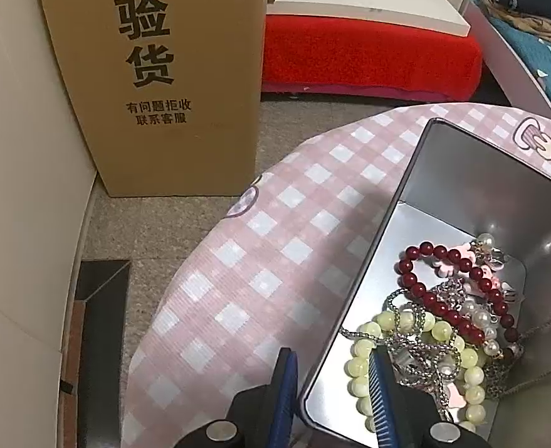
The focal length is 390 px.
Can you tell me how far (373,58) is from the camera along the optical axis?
44.88 inches

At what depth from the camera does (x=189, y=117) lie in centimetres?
87.6

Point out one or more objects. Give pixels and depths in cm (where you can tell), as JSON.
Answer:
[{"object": "dark red bead bracelet", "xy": [451, 282]}, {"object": "round worktop", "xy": [234, 294], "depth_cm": 18.6}, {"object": "pale yellow-green bead bracelet", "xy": [460, 376]}]

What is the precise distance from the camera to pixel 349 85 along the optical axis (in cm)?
123.9

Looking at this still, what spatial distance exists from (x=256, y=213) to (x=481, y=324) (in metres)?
0.133

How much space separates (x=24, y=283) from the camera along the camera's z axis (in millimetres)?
654

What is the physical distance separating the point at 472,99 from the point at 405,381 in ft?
4.837

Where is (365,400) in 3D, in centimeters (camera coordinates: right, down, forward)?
(3.8, 7.7, 15.4)

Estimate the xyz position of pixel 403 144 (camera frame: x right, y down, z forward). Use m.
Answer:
(0.085, -0.055, 0.249)

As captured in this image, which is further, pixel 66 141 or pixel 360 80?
pixel 360 80

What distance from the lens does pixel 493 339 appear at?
16.5cm

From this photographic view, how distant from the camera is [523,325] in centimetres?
17.0

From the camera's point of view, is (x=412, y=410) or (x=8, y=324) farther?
(x=8, y=324)

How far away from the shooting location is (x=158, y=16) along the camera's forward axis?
649 millimetres

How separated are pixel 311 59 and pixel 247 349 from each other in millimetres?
1147

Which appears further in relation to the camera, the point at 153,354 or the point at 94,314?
the point at 94,314

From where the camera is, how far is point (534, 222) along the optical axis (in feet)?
0.560

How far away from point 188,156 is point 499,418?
941mm
